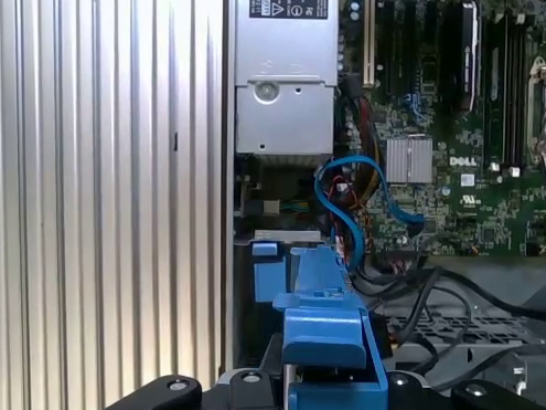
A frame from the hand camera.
- depth to point x=411, y=388: 10.6 cm
- depth to point x=0, y=353: 44.4 cm
- depth to point x=514, y=296: 43.8 cm
- depth to point x=352, y=166: 39.0 cm
